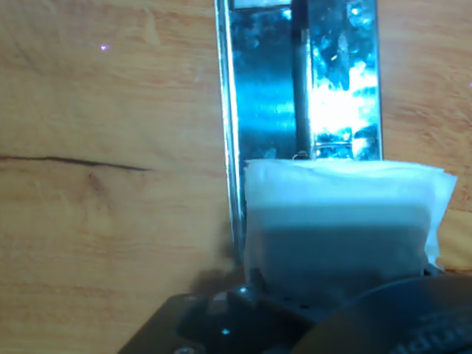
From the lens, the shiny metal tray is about 28.5cm away.
